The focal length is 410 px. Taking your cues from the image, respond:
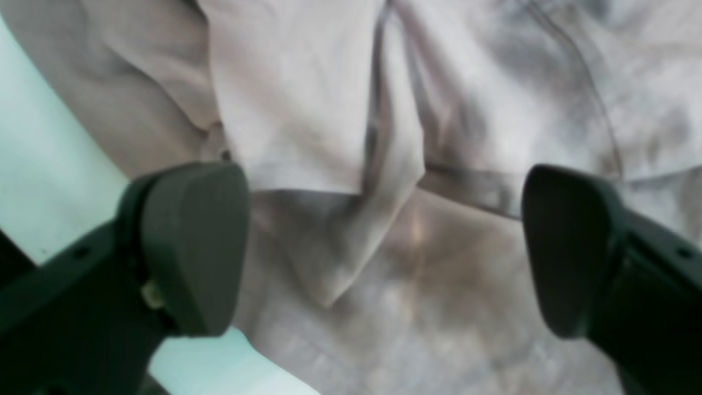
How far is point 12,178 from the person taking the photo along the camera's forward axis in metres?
0.244

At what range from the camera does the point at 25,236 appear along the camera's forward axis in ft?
0.784

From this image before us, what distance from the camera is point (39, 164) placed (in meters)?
0.238

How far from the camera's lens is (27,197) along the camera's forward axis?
24.0cm
